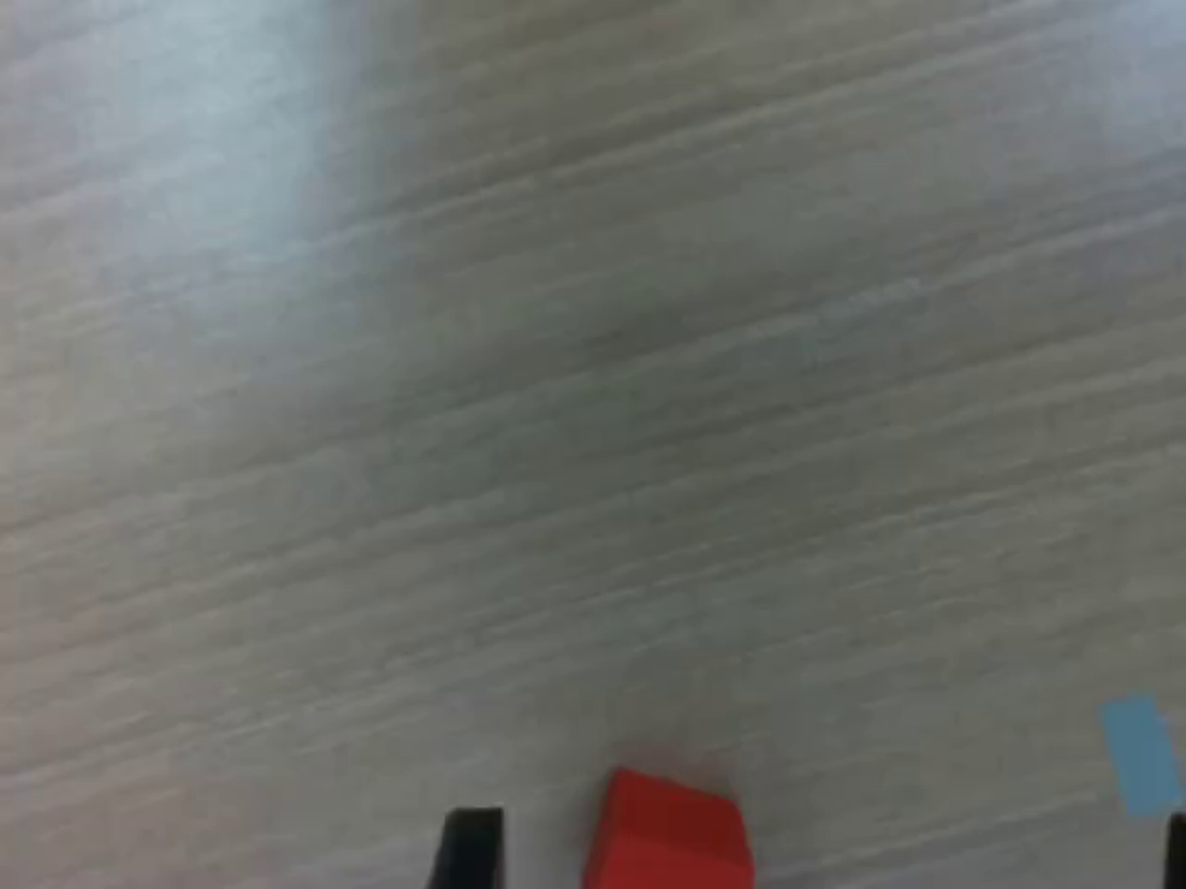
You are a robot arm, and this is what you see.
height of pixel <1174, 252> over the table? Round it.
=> 0 cm
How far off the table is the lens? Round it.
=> 21 cm
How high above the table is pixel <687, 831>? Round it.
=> 2 cm
